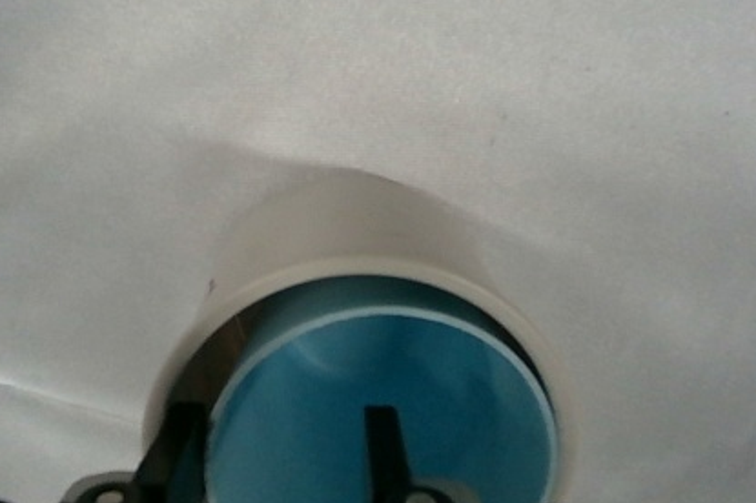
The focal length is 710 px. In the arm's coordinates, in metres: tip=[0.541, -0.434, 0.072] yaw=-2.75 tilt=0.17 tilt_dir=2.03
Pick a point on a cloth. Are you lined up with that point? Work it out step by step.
Cloth: at (71, 6)
Where the gripper would land: (290, 358)
Offset right in the image ≈ -0.062 m
Offset up in the image ≈ 0.104 m
Image right, in the arm's axes = (cos(yaw), sin(yaw)) = (cos(-2.75), sin(-2.75)) = (-0.924, -0.382)
Image up, in the arm's axes = (-sin(yaw), cos(yaw)) = (0.382, -0.924)
Move = offset right × image right + offset up × image up = -0.062 × (-0.924, -0.382) + 0.104 × (0.382, -0.924) = (0.097, -0.072) m
Goal = tip + move = (0.541, -0.434) + (0.097, -0.072) = (0.638, -0.506) m
Length of the move = √(0.097² + (-0.072)²) = 0.121 m
Lined up (within 0.02 m)? 0.121 ≥ 0.02, so no
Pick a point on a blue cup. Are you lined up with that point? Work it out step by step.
Blue cup: at (339, 345)
Where the gripper would land: (290, 358)
Offset right in the image ≈ 0.015 m
Offset up in the image ≈ -0.001 m
Image right, in the arm's axes = (cos(yaw), sin(yaw)) = (cos(-2.75), sin(-2.75)) = (-0.924, -0.382)
Image up, in the arm's axes = (-sin(yaw), cos(yaw)) = (0.382, -0.924)
Move = offset right × image right + offset up × image up = 0.015 × (-0.924, -0.382) + (-0.001) × (0.382, -0.924) = (-0.014, -0.005) m
Goal = tip + move = (0.541, -0.434) + (-0.014, -0.005) = (0.527, -0.439) m
Length of the move = √((-0.014)² + (-0.005)²) = 0.015 m
Lined up (within 0.02 m)? 0.015 < 0.02, so yes
